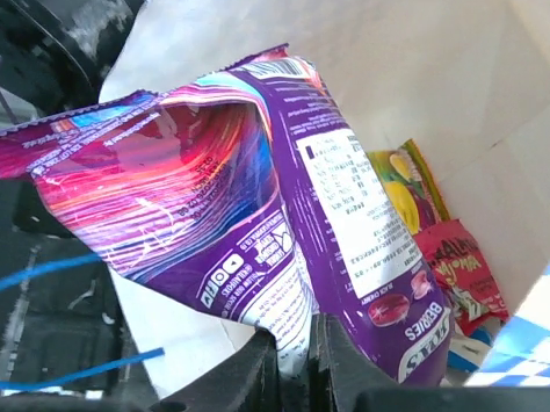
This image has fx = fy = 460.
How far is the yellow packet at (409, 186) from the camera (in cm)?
42.2
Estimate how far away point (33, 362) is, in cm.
30.4
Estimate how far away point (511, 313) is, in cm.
37.5
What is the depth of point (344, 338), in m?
0.115
